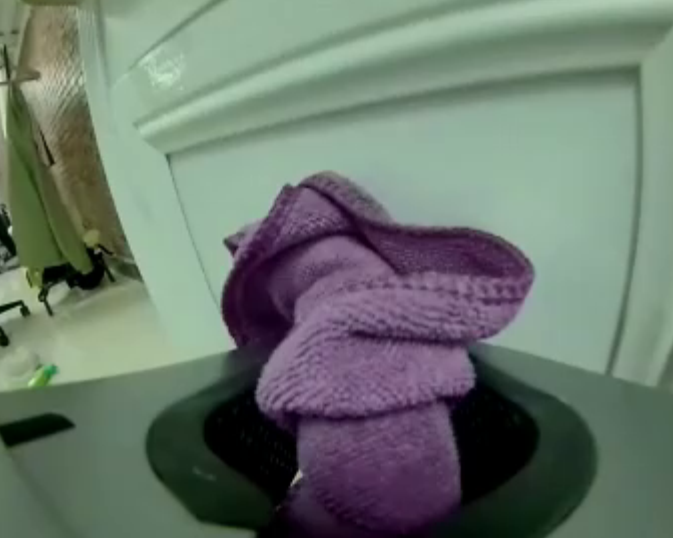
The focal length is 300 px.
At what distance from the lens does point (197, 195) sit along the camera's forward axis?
0.136 m

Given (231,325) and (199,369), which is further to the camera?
(231,325)

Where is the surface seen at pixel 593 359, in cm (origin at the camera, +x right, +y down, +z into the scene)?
(7.7, 3.3, 7.7)

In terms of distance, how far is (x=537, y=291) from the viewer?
7.6cm

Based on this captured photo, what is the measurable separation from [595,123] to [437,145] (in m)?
0.039

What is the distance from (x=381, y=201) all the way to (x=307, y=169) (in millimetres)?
28

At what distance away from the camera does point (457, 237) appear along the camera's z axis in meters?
0.077

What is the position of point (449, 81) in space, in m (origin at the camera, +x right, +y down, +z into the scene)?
(0.027, -0.044, 0.059)

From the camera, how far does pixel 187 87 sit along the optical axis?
102 millimetres

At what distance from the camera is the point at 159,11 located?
9.1 centimetres

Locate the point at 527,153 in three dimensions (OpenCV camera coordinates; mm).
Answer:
(46, -26, 60)

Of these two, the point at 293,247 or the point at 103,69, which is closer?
the point at 293,247

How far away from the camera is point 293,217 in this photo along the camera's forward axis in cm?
8.5

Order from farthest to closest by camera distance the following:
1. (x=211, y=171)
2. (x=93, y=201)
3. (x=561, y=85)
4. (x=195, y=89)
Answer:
(x=93, y=201), (x=211, y=171), (x=195, y=89), (x=561, y=85)

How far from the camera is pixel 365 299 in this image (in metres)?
0.066

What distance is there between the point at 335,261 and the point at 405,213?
2.5 centimetres

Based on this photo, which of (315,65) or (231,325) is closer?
(315,65)

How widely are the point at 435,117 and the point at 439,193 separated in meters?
0.021

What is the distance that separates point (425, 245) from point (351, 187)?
0.030m

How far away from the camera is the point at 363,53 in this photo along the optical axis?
0.206 feet

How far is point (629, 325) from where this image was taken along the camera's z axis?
0.065 meters

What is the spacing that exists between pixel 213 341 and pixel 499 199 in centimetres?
18.7

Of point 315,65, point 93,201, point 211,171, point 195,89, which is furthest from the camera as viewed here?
point 93,201
